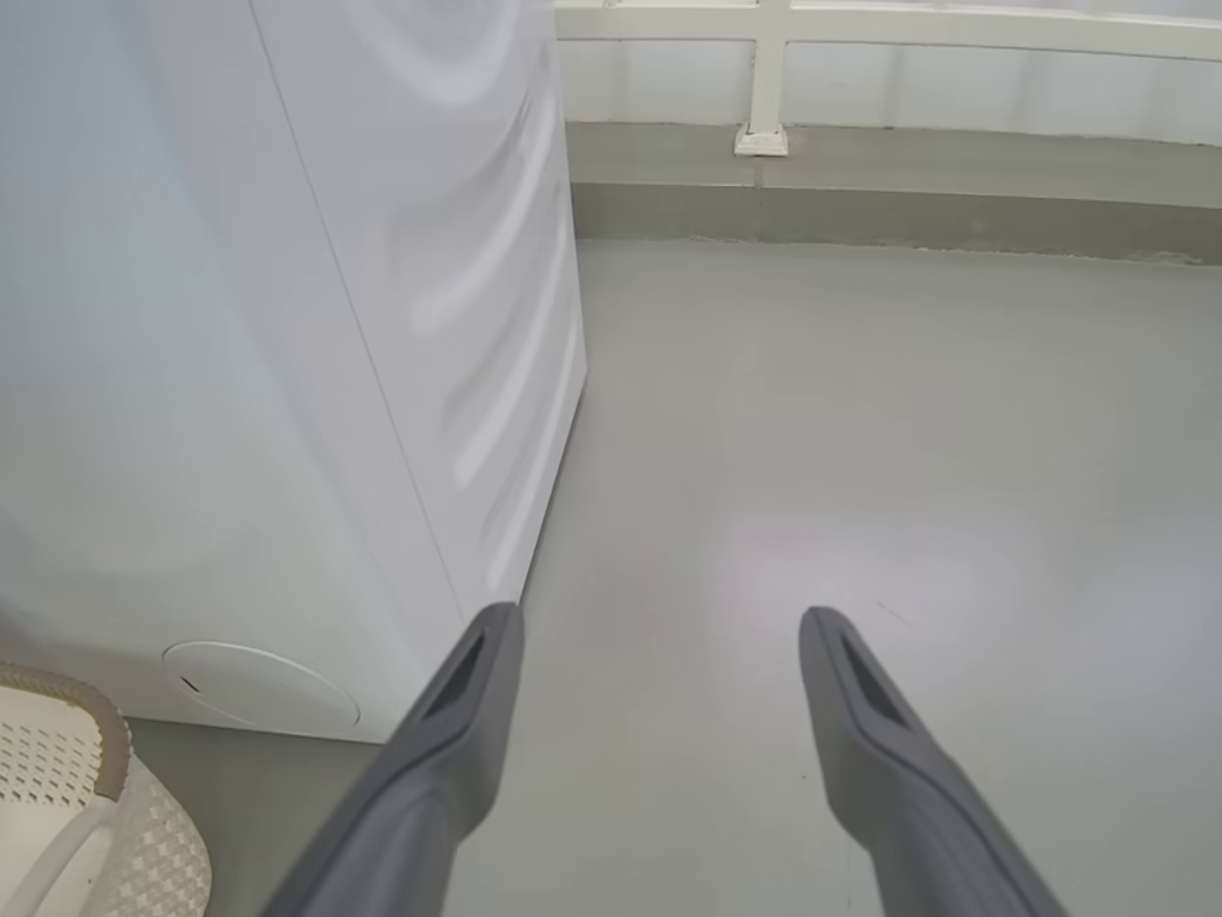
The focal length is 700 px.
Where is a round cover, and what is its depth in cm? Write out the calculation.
Location: (259, 687)
Endpoints: (167, 649), (350, 727)
Apparent size = √((350 − 167)² + (727 − 649)²) = 199 px
Real size ≈ 10.5 cm
Depth = focal length × real size / apparent size = 700 × 10.5 / 199 = 36.9 cm
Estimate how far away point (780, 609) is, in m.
0.496
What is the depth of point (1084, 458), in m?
0.591
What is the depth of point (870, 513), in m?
0.556
